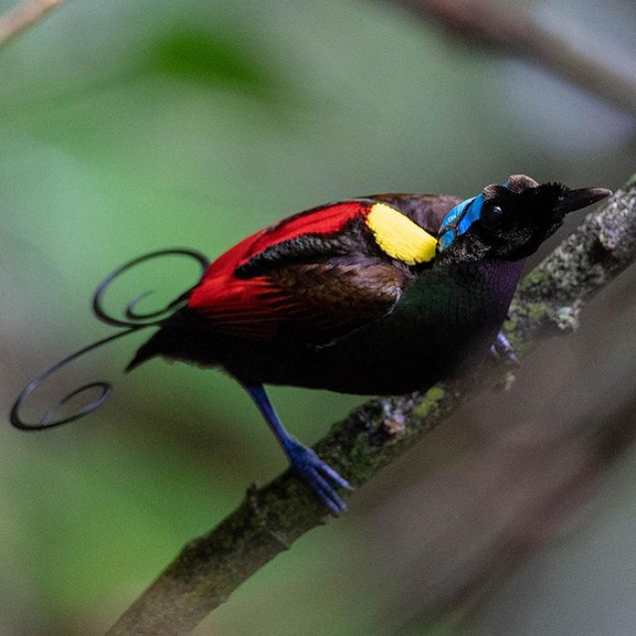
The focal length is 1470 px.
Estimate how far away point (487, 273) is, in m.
0.412
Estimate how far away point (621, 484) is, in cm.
44.5
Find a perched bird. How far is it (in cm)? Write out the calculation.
Location: (362, 297)
Edge pixels: (12, 415), (607, 193)
Apparent size = √((607 - 12)² + (415 - 193)²) = 635 px
Actual size ≈ 19.0 cm
Depth = focal length · actual size / apparent size = 1470 · 19.0 / 635 = 44.0 cm
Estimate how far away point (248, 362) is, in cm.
46.8
